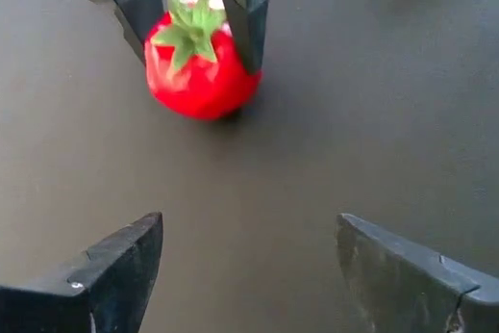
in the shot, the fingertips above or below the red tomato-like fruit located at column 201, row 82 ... below
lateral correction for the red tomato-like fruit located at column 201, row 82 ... left: 16 mm
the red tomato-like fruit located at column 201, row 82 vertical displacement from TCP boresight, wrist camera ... up: 46 mm
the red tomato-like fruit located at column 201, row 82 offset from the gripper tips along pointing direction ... 69 mm
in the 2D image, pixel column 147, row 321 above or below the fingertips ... below
